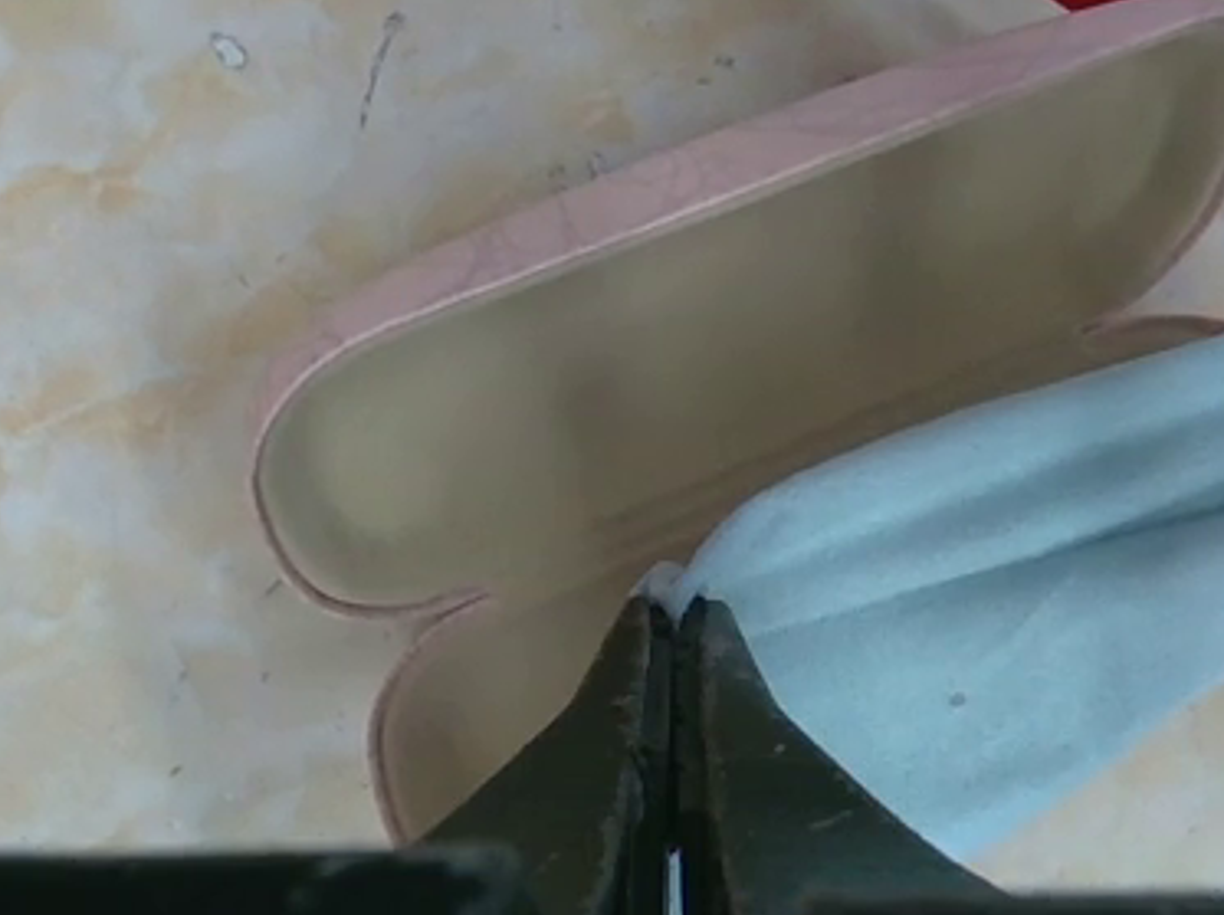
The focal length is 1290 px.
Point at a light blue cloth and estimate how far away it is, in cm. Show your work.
Position in the image: (995, 591)
Edges: (995, 404), (1184, 703)
Span in the image = √((1184 - 995)² + (703 - 404)²) = 354 px
True span ≈ 4.6 cm
Depth = focal length · true span / span in the image = 1290 · 4.6 / 354 = 16.8 cm
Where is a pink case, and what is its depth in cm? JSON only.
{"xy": [513, 427], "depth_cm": 18.8}
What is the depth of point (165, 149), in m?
0.19
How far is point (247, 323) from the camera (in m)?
0.19
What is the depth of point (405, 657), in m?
0.19
